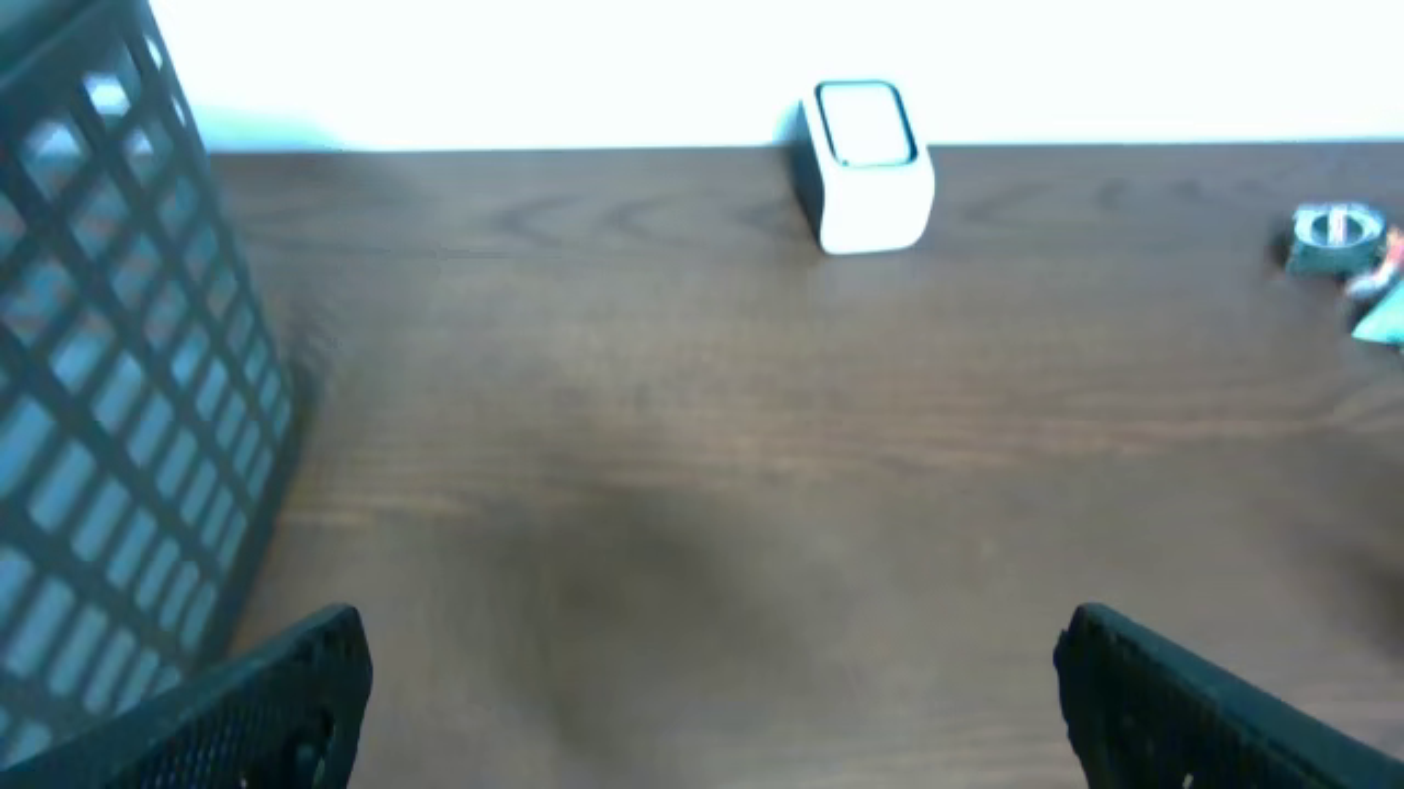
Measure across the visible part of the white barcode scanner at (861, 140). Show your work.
Real size: about 13.1 cm
Opposite edges: (858, 82), (867, 250)
Size in the image = sqrt((867 - 858)^2 + (250 - 82)^2) = 168 px
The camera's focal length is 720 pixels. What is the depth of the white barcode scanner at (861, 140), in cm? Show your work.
Depth = focal length * real size / size in the image = 720 * 13.1 / 168 = 56.1 cm
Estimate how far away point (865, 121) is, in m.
0.546
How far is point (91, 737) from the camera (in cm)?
6.4
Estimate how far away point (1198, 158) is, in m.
0.695
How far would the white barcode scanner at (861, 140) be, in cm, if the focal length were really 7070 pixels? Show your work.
Depth = focal length * real size / size in the image = 7070 * 13.1 / 168 = 551.3 cm
